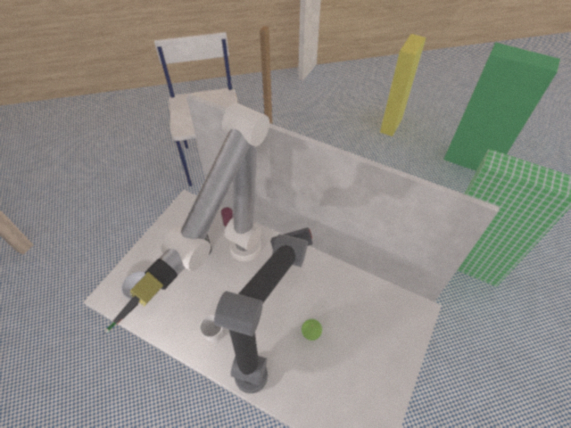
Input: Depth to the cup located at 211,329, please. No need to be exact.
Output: Approximately 4 feet
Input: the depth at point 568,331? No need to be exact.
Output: Approximately 7 feet
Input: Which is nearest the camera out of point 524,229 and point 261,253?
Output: Point 261,253
